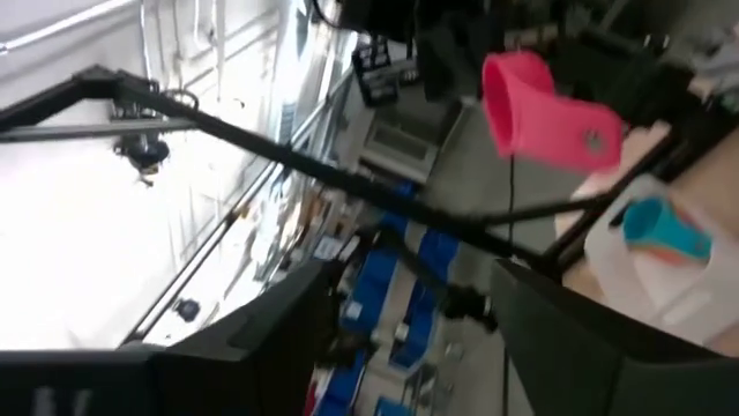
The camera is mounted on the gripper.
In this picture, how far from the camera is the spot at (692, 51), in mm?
593 mm
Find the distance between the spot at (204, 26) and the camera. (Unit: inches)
121.5 in
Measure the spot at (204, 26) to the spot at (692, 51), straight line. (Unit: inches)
133.2 in
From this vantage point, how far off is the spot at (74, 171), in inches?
94.9 in
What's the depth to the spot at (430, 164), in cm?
519.5 cm
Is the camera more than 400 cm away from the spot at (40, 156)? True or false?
false
